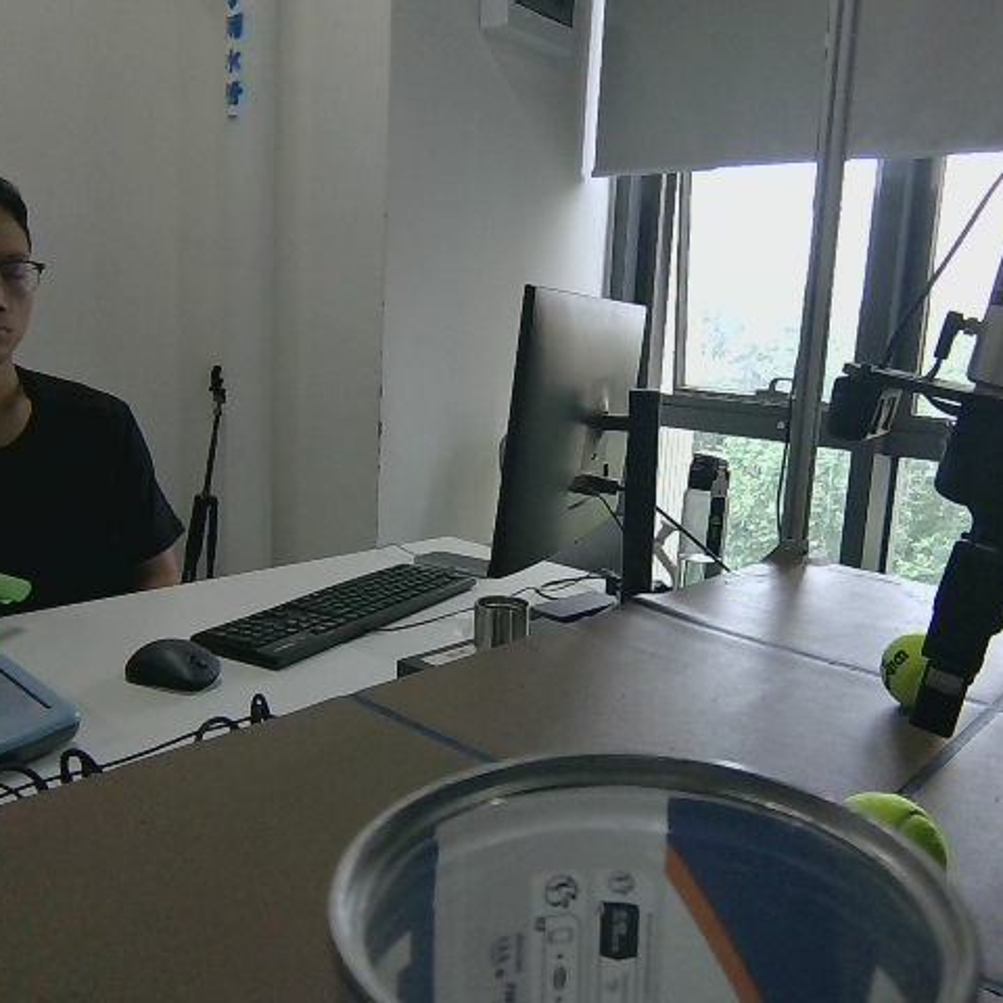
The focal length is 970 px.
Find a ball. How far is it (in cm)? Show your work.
Location: (903, 663)
Edge pixels: (903, 636), (903, 707)
Apparent span = 707 - 636 = 71 px
Real span ≈ 6.1 cm
Depth = focal length * real span / apparent span = 970 * 6.1 / 71 = 83.3 cm
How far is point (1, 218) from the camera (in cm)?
131.6
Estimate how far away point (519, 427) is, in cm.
104.6
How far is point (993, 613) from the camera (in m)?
0.434
